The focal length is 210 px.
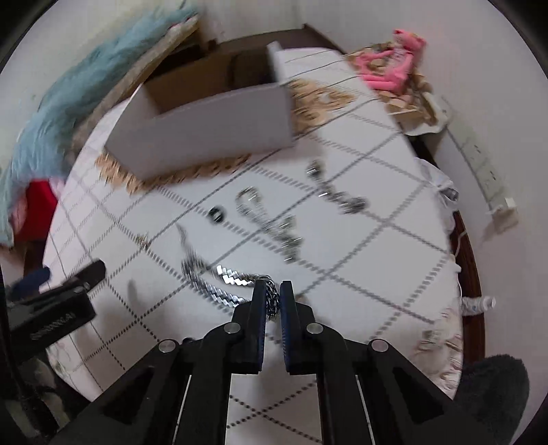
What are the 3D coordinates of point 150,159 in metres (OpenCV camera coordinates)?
(-0.123, -0.074, 0.178)

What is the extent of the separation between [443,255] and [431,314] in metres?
0.05

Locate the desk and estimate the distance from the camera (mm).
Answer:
[394, 260], 138 mm

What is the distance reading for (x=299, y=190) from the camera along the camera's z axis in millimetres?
171

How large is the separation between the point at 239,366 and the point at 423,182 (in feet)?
0.67

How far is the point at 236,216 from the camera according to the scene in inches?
6.70

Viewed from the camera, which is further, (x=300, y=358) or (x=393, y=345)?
(x=393, y=345)

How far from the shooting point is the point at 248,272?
15.2 cm

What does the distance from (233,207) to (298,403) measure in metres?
0.16

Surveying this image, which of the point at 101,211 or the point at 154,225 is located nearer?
the point at 154,225

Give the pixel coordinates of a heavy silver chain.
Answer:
(229, 280)

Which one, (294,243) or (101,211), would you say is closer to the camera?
(294,243)

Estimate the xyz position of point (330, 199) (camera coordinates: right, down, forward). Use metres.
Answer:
(0.046, -0.027, 0.164)

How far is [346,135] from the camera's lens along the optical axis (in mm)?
188

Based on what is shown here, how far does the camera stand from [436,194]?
421 millimetres

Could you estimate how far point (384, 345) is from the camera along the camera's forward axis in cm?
6.0

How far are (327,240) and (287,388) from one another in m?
0.11

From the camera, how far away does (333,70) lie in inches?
9.61

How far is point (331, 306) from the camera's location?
13.4 centimetres

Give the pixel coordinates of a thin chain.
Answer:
(270,225)

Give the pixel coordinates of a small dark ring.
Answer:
(216, 215)
